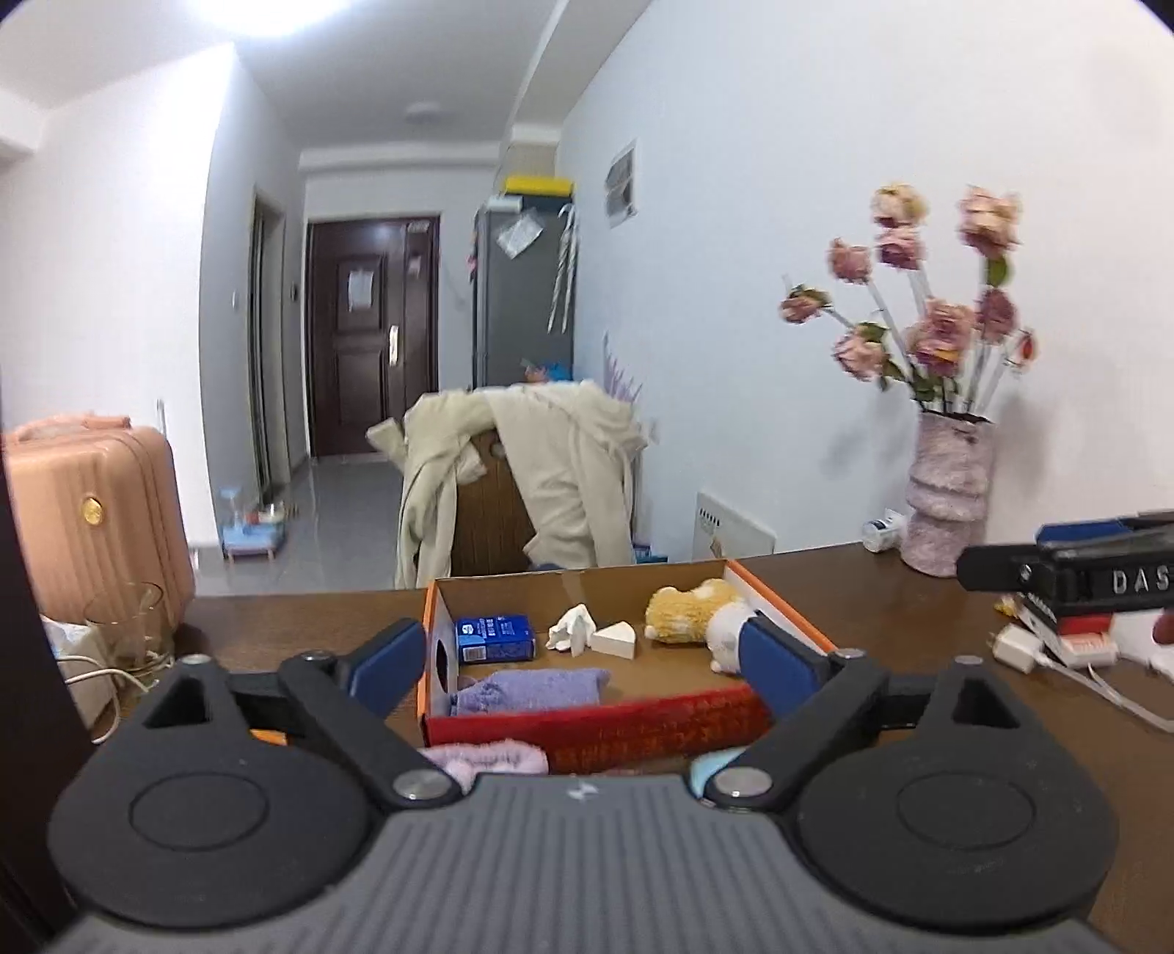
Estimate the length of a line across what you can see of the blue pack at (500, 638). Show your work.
True size ≈ 7.4 cm
Edge pixels: (457, 640), (534, 638)
Apparent size = √((534 - 457)² + (640 - 638)²) = 77 px
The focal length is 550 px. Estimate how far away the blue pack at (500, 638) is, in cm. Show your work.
Distance = focal length · true size / apparent size = 550 · 7.4 / 77 = 52.9 cm
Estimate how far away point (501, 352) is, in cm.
300.7
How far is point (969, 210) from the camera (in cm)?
42.0
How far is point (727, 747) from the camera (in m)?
0.388
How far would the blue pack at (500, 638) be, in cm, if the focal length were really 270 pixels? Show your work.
Distance = focal length · true size / apparent size = 270 · 7.4 / 77 = 25.9 cm
